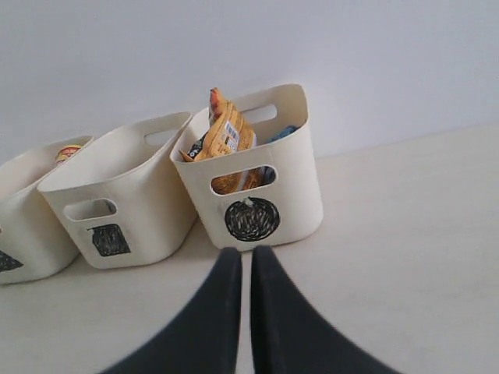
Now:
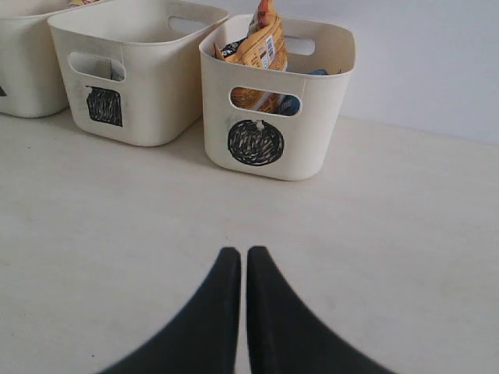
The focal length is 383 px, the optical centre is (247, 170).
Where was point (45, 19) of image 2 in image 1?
[35, 187]
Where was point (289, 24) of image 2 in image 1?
[245, 100]
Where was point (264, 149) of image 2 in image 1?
[262, 221]
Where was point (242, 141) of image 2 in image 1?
[239, 222]
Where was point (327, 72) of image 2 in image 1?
[295, 127]
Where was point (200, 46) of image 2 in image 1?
[171, 156]
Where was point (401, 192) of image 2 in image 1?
[408, 208]
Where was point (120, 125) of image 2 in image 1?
[128, 251]
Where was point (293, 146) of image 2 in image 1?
[287, 208]
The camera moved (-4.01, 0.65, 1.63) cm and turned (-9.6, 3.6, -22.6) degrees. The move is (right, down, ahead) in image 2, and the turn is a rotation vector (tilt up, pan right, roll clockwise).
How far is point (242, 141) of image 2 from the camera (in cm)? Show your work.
Same point in image 1: (239, 222)
Lens distortion: small
With the camera's turn undone = (239, 222) rotated by (9.6, -3.6, 22.6) degrees = (209, 147)
Parallax in x = 209 − 242 = -33 px
Pixels from centre = 209 − 247 = -38 px
Depth = (focal length × move right − pixels from centre × move ahead) ÷ parallax = (383 × (-4.01) − (-38) × 1.63) ÷ (-33) = (-1535.83 − (-61.94)) ÷ (-33) = -1473.89 ÷ (-33) = 44.7 cm
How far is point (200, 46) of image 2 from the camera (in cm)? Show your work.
Same point in image 1: (171, 156)
Lens distortion: small
With the camera's turn undone = (171, 156) rotated by (9.6, -3.6, 22.6) degrees = (168, 57)
Parallax in x = 168 − 200 = -32 px
Pixels from centre = 168 − 247 = -79 px
Depth = (focal length × move right − pixels from centre × move ahead) ÷ parallax = (383 × (-4.01) − (-79) × 1.63) ÷ (-32) = (-1535.83 − (-128.77)) ÷ (-32) = -1407.06 ÷ (-32) = 44.0 cm
